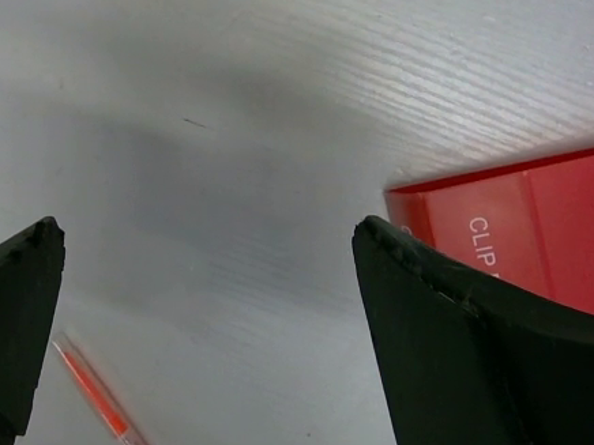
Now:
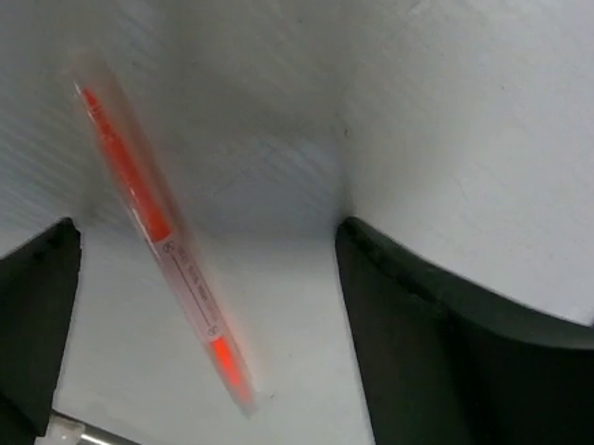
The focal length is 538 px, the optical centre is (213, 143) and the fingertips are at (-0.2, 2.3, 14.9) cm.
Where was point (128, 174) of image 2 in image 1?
[92, 392]
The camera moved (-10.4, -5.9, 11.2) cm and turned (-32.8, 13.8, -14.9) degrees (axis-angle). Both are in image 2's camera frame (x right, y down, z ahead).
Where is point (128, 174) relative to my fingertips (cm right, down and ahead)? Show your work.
In image 1: (92, 392)
Lens distortion: small
With the camera's turn undone = (92, 392) rotated by (32.8, -13.8, 14.9) degrees = (-64, 20)
Disparity in x = -64 − 128 = -192 px
Pixels from centre = -64 − 213 = -277 px
Depth = (focal length × move right − pixels from centre × move ahead) ÷ disparity = (538 × (-10.4) − (-277) × 11.2) ÷ (-192) = (-5595.2 − (-3102.4)) ÷ (-192) = -2492.8 ÷ (-192) = 13.0 cm
Right of the camera = (x − centre x) × depth ÷ focal length = (128 − 213) × 13.0 ÷ 538 = -2.1 cm
Down from the camera = (y − centre y) × depth ÷ focal length = (174 − 143) × 13.0 ÷ 538 = 0.7 cm
From the fingertips = (right, down, depth) − fingertips = (-2.1, 0.7, 13.0) − (-0.2, 2.3, 14.9) = (-1.9, -1.6, -1.9) cm
Between the fingers? no
